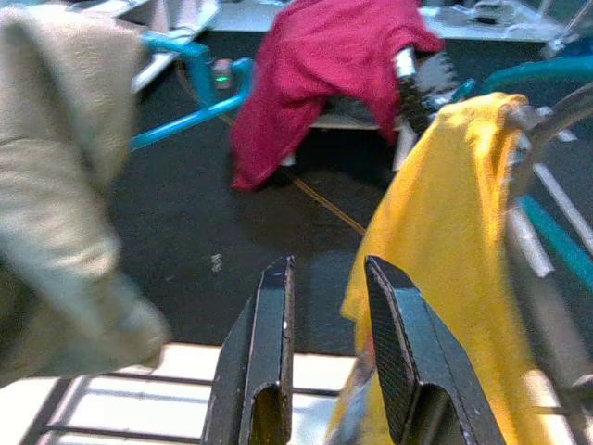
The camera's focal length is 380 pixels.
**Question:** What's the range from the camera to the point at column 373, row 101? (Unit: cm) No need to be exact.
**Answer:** 106

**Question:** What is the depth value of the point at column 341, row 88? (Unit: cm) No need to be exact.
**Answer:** 106

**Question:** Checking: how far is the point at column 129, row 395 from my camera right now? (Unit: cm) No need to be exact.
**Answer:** 84

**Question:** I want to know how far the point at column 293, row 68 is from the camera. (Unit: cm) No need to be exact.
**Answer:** 108

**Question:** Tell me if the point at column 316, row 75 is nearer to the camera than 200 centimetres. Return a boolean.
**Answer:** true

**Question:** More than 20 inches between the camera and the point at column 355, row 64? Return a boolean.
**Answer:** true

